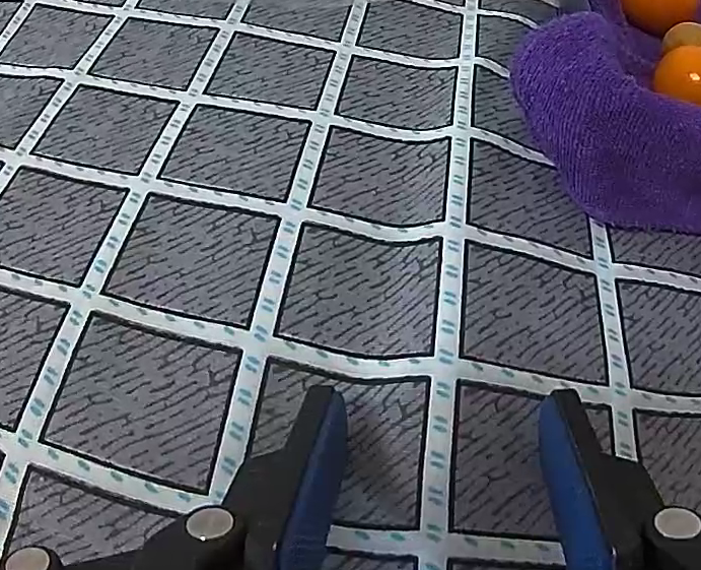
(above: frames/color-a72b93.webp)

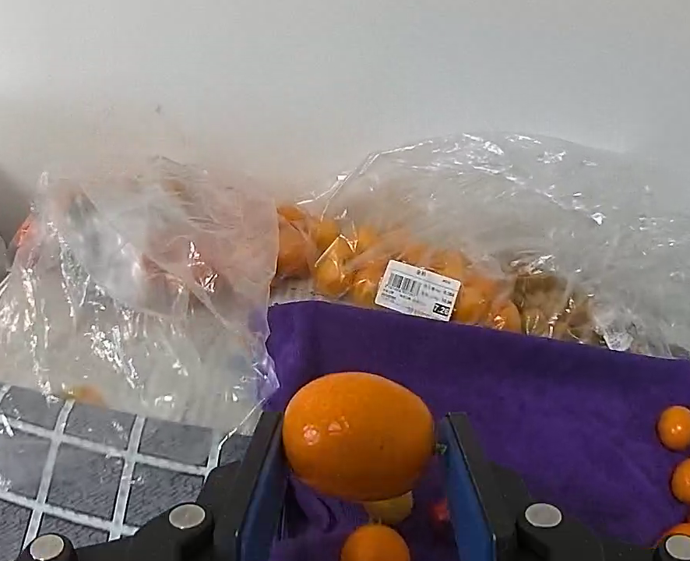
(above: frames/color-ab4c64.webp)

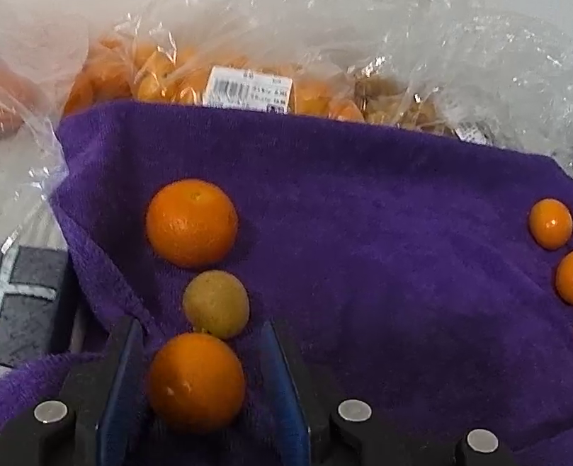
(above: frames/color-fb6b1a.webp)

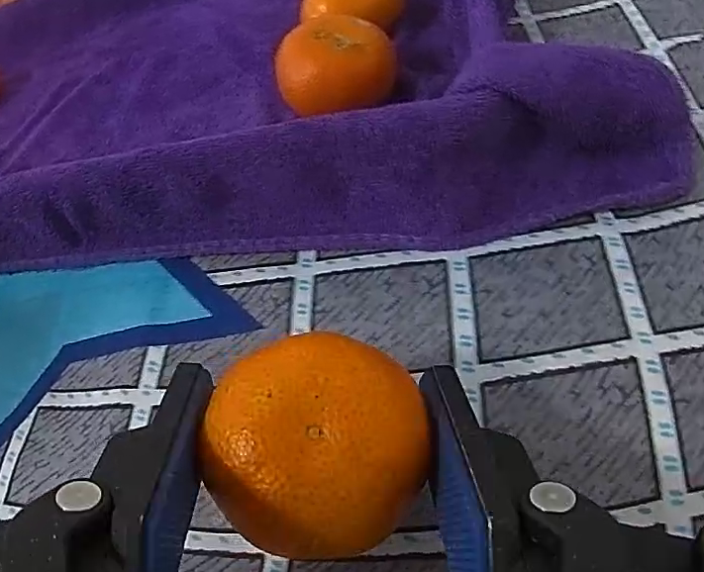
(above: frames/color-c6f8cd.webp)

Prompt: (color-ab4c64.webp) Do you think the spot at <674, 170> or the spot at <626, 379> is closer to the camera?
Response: the spot at <626, 379>

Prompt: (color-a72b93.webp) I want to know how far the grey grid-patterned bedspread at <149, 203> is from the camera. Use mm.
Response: ~157mm

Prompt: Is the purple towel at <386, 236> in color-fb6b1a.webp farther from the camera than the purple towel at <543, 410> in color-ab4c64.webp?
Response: no

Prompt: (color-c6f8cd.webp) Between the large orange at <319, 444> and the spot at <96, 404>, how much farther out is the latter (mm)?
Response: ~68mm

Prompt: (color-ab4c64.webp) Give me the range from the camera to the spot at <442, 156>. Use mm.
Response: ~348mm

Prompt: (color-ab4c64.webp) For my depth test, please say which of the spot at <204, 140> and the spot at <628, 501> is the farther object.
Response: the spot at <204, 140>

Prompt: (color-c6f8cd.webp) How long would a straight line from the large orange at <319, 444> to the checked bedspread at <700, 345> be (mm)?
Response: ~93mm

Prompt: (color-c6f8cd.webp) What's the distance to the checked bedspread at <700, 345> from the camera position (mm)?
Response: ~125mm

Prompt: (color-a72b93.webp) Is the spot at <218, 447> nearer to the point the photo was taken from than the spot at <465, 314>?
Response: yes

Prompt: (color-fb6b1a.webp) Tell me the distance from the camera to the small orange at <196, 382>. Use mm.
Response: ~121mm

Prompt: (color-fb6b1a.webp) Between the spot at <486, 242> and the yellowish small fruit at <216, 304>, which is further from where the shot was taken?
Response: the spot at <486, 242>

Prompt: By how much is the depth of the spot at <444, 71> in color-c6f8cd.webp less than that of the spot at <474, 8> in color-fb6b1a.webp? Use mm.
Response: 140mm

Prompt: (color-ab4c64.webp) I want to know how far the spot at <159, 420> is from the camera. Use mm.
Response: ~233mm

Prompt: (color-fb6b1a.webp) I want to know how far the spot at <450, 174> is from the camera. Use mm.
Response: ~280mm

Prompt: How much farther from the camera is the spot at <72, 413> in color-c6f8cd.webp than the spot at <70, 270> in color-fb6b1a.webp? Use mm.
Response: 27mm

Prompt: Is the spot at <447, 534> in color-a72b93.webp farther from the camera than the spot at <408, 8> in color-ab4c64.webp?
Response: no

